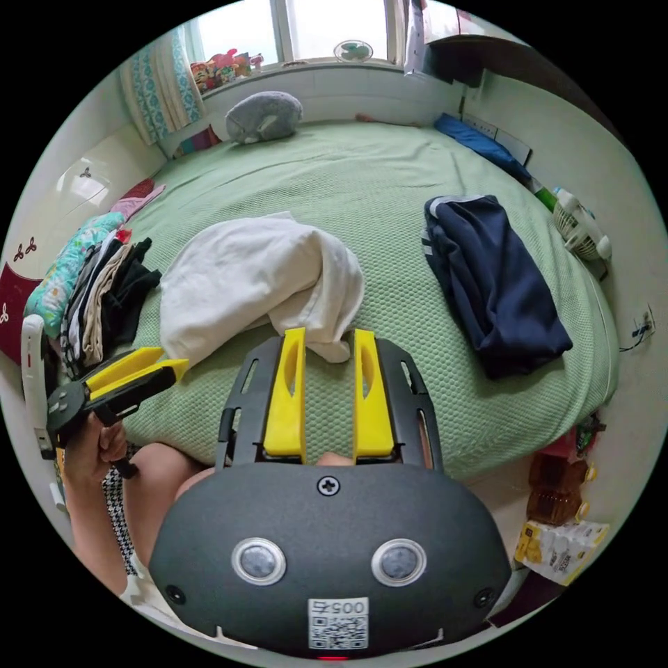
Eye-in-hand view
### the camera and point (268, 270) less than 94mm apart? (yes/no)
No.

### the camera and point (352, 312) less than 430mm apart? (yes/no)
Yes.

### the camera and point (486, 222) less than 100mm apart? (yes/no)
No.

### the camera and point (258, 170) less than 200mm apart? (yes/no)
No.

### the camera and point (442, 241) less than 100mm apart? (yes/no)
No.

